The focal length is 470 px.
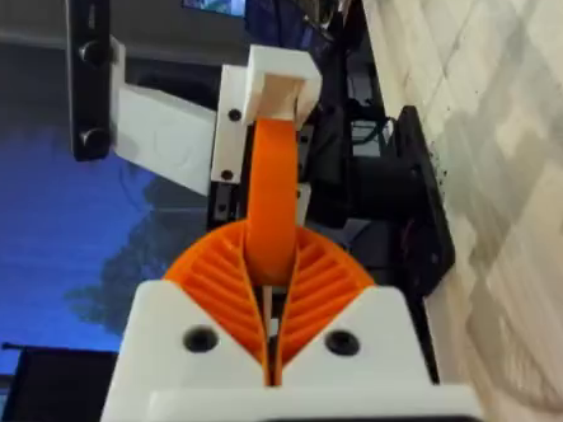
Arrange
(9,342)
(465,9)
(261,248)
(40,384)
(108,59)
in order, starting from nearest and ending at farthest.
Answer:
(261,248), (108,59), (465,9), (40,384), (9,342)

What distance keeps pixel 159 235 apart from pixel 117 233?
0.231 metres

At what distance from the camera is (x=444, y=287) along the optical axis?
40.2 cm

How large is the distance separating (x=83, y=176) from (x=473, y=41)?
260.5 centimetres

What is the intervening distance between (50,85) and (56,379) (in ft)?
6.533

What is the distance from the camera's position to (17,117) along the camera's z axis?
8.905 feet

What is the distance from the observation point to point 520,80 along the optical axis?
32.5cm

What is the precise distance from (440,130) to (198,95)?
0.773 ft

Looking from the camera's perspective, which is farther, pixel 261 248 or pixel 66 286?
pixel 66 286

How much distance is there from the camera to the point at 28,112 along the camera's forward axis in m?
2.752

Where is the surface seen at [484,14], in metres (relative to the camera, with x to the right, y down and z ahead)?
(0.164, -0.159, 0.385)

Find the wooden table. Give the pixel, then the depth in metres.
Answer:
(531, 167), 0.304 metres

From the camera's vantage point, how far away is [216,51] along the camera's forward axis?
4.361 meters

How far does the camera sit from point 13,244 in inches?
92.23

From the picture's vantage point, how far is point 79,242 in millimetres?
2455

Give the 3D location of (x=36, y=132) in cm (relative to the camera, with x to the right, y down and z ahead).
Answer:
(-146.6, -46.8, 270.2)

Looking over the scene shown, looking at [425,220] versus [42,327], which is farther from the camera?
[42,327]

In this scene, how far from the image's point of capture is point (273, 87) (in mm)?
226
